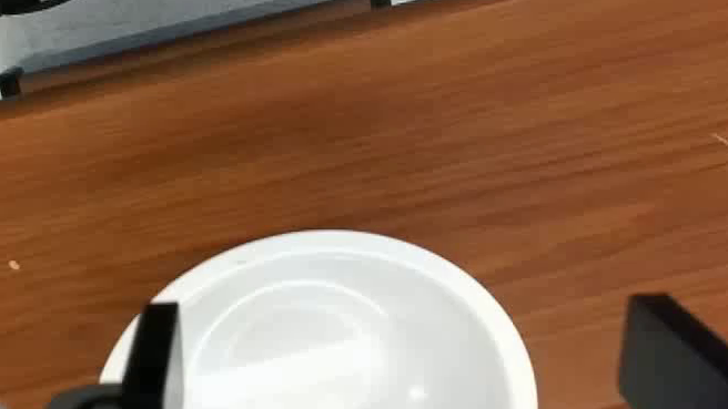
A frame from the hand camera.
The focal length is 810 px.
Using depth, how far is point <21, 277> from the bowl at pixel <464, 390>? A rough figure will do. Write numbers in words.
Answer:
Twenty-three centimetres.
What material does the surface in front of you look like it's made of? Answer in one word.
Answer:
Wood
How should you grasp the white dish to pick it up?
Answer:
Pinch its rim and keep it level.
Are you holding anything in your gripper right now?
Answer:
No, the gripper is open with nothing held between its fingers.
